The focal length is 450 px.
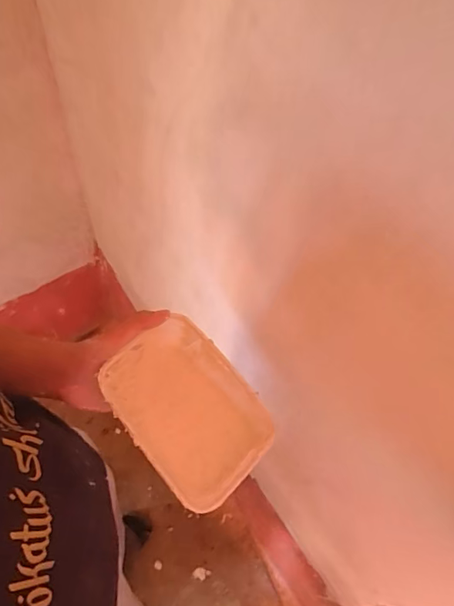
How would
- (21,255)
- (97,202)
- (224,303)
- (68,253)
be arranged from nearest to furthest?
(224,303)
(97,202)
(21,255)
(68,253)

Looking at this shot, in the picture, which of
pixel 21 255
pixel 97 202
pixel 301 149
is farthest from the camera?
pixel 21 255

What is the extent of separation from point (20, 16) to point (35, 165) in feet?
0.819

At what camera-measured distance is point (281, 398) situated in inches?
25.08

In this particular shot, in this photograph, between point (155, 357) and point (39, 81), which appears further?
point (39, 81)

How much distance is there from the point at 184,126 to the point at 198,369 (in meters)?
0.276

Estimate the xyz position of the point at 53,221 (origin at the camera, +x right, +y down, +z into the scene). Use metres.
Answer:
(-0.439, -0.200, 1.083)

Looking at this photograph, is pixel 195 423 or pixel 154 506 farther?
pixel 154 506

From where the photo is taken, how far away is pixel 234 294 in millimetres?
641

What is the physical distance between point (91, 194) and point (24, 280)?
376 mm

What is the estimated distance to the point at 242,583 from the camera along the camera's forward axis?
4.369 feet

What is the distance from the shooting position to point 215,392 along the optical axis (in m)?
0.490

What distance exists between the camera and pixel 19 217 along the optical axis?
0.961m

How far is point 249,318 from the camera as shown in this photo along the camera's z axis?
2.053 ft

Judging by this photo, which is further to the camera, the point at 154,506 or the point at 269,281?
the point at 154,506

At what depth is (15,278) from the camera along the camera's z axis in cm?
113.8

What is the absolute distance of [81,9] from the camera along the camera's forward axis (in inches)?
25.68

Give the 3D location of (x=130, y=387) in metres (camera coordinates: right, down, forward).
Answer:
(-0.108, 0.093, 0.479)

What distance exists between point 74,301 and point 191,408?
1018mm

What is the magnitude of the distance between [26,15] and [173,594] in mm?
1487

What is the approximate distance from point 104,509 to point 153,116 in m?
0.468

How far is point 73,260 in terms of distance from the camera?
1265 mm

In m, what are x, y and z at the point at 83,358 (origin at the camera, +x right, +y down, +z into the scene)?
(-0.152, 0.059, 0.451)
